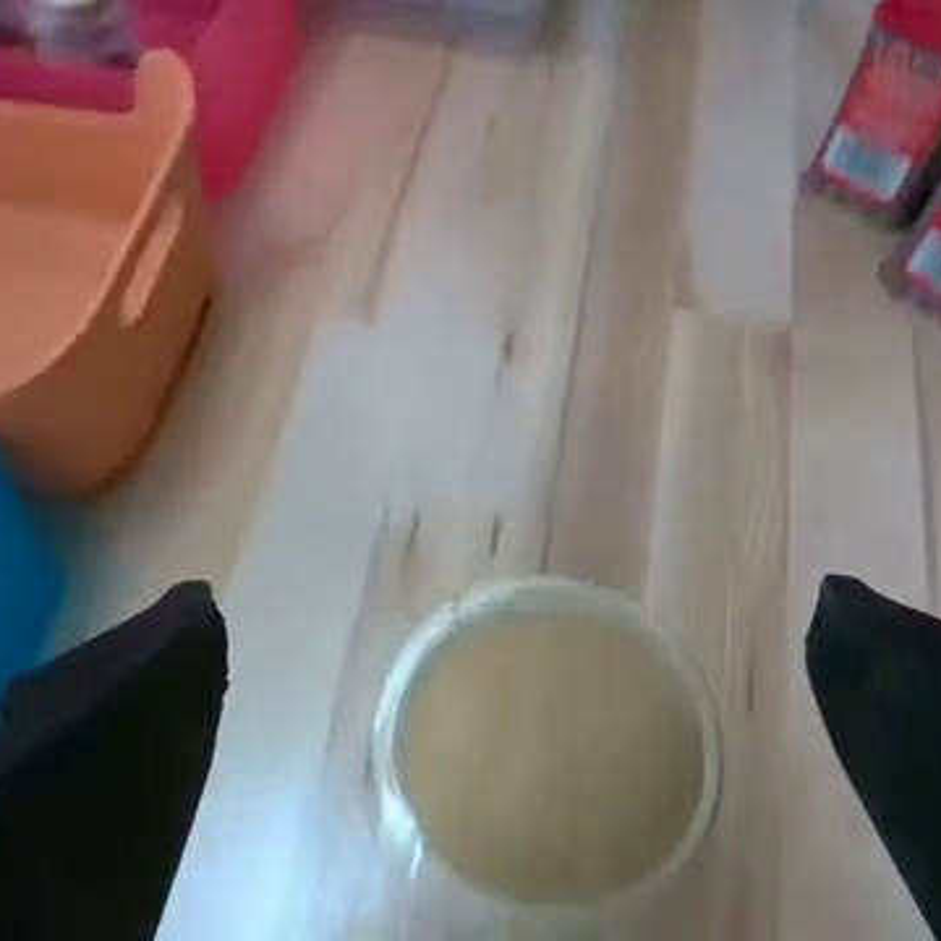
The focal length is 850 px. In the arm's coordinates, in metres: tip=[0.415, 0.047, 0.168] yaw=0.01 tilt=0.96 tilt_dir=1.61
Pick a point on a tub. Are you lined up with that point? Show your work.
Tub: pixel (550, 746)
Spot straight below the gripper: (508, 723)
Offset right in the image: about 0.007 m
Offset up in the image: about -0.003 m
Image right, in the arm's axes = (cos(yaw), sin(yaw)) = (cos(0.01), sin(0.01)) = (1.000, 0.010)
Image up, in the arm's axes = (-sin(yaw), cos(yaw)) = (-0.010, 1.000)
Move = offset right * image right + offset up * image up = 0.007 * (1.000, 0.010) + (-0.003) * (-0.010, 1.000) = (0.007, -0.003) m
Goal = tip + move = (0.415, 0.047) + (0.007, -0.003) = (0.422, 0.044) m
Length of the move = sqrt(0.007^2 + (-0.003)^2) = 0.008 m
Lined up (within 0.02 m)? 0.008 < 0.02, so yes
